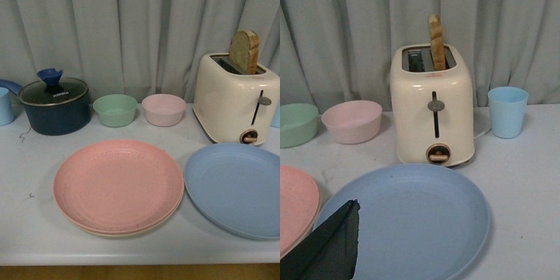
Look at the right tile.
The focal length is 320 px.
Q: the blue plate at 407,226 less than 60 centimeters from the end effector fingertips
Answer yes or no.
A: Yes
